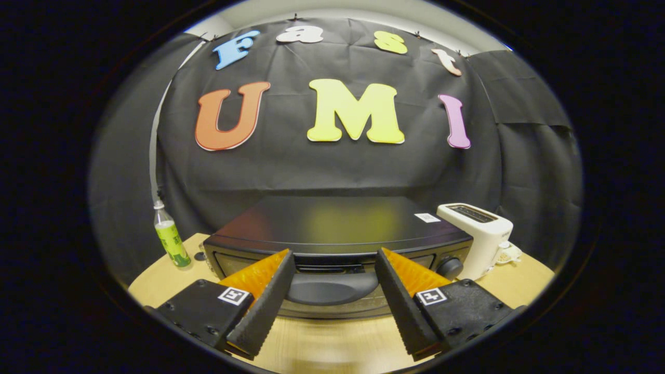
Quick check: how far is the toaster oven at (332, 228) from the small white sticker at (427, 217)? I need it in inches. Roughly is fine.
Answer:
5
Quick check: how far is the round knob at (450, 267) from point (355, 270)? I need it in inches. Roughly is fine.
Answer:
4
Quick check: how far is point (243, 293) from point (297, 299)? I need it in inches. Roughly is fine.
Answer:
2
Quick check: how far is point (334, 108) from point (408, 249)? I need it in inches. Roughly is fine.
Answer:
20
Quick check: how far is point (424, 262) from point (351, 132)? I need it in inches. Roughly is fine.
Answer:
18
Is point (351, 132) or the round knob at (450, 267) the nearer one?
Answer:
round knob at (450, 267)
